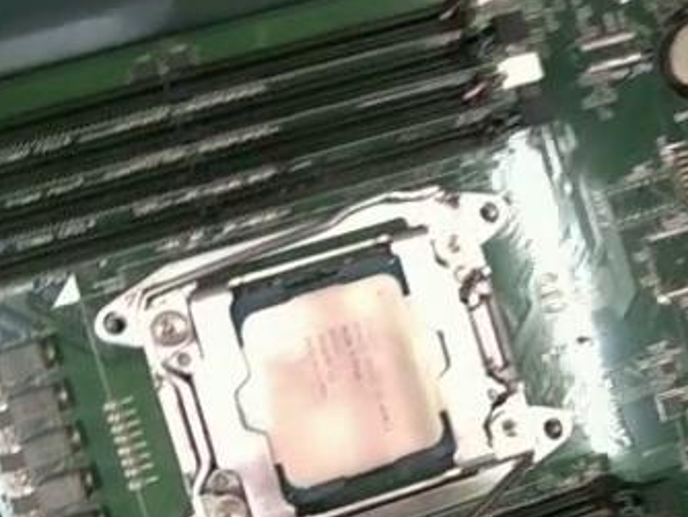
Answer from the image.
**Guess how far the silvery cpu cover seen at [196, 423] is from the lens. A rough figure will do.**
189 mm

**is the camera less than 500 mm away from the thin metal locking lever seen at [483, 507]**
yes

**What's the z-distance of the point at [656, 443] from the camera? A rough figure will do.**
205 mm

